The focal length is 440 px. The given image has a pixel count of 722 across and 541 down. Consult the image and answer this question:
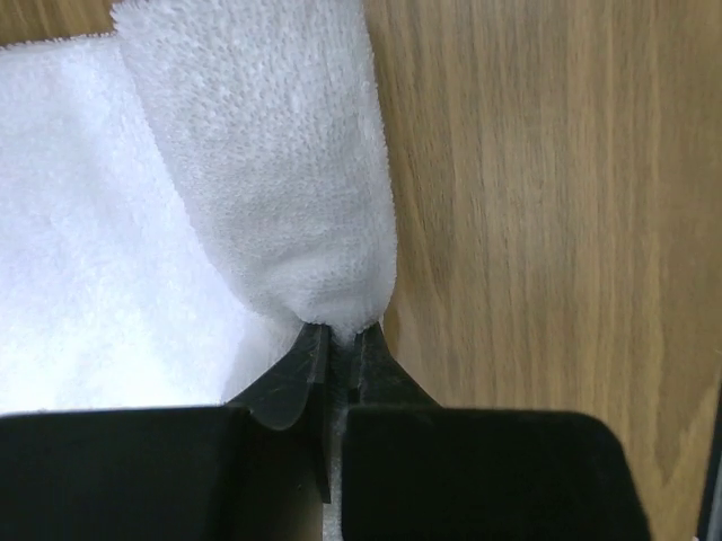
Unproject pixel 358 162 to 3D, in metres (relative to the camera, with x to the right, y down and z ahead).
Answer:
(-0.002, -0.032, 0.124)

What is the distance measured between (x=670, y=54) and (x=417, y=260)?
0.336ft

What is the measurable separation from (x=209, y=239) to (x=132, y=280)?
5.4 cm

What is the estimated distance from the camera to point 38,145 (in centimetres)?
14.8

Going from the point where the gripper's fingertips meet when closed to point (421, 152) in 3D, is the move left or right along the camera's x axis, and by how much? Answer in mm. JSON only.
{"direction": "right", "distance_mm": 25}

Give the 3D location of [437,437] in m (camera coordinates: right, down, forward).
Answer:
(0.005, 0.012, 0.032)

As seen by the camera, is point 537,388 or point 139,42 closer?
point 139,42

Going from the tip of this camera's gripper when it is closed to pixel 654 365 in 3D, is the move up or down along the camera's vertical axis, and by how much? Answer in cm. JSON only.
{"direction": "down", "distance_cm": 2.0}

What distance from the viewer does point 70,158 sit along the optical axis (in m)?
0.149

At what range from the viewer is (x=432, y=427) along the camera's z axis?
3.3cm

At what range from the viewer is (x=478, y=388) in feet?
0.599

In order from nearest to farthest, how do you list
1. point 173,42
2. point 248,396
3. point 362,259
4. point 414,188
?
point 248,396, point 173,42, point 362,259, point 414,188

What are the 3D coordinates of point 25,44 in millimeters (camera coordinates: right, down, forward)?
(-110, -75, 142)

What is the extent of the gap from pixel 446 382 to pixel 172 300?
11.4cm

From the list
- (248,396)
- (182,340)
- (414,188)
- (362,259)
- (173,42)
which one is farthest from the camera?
(182,340)

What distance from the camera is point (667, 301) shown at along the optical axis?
0.544 ft

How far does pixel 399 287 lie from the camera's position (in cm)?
16.8

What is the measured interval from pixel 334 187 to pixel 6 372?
16.8cm

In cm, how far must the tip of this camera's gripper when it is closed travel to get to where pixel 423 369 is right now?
4.8

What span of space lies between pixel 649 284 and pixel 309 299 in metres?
0.127

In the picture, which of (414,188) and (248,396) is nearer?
(248,396)

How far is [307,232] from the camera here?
0.425 ft

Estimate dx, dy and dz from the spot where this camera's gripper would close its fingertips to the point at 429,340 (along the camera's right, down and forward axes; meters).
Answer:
(0.032, 0.009, 0.026)

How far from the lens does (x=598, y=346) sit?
0.174 m

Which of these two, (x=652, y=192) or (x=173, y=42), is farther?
(x=652, y=192)

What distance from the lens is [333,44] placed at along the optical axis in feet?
0.365

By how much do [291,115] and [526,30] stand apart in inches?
3.15
